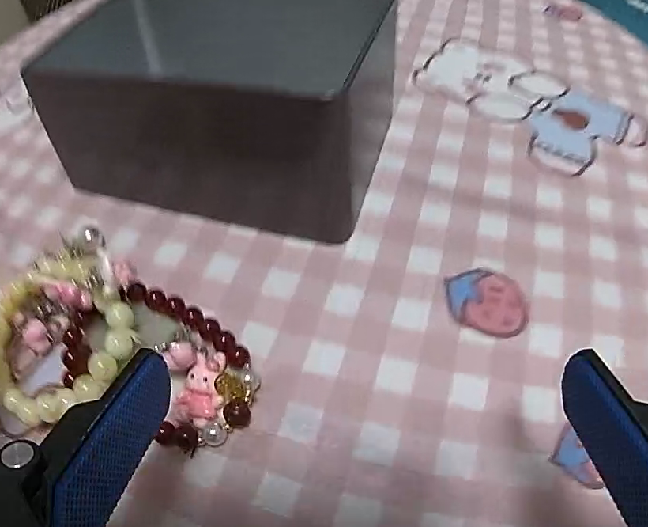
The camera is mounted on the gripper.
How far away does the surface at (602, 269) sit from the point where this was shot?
6.8 inches
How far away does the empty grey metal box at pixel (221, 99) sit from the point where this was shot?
5.7 inches
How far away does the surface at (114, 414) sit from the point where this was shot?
3.4 inches
